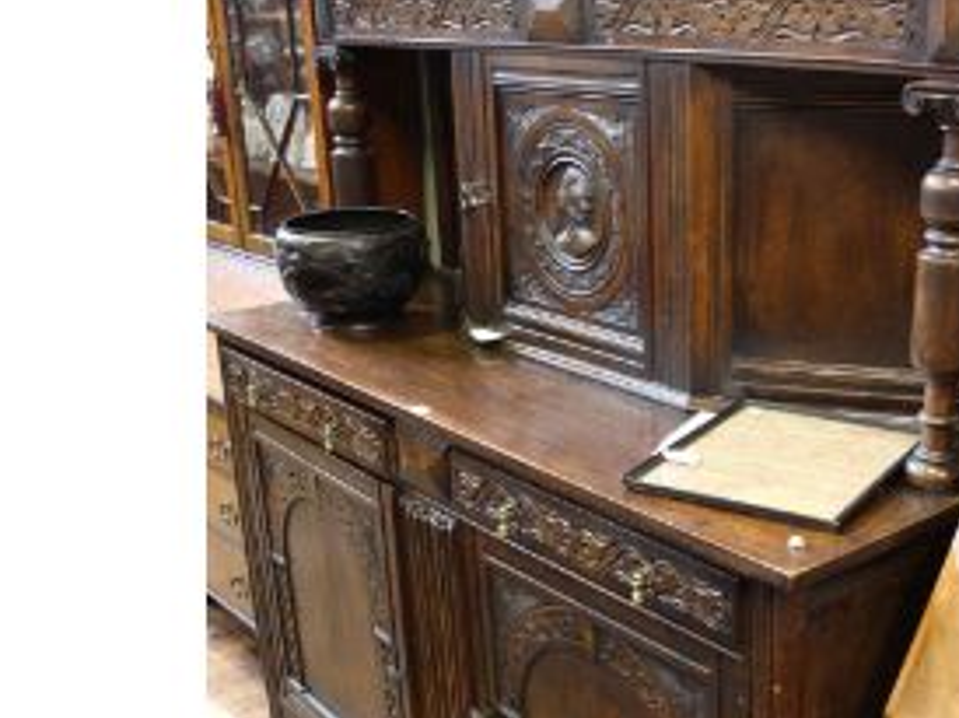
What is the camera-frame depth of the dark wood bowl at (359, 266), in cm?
196.3
